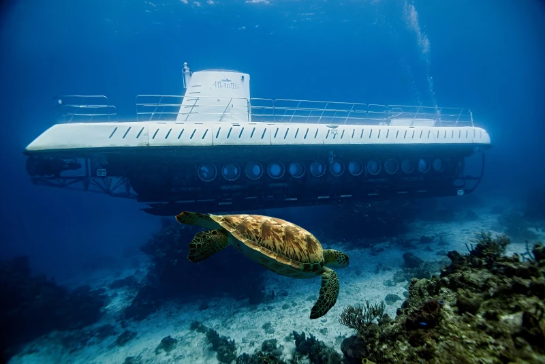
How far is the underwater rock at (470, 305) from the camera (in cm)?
213.7
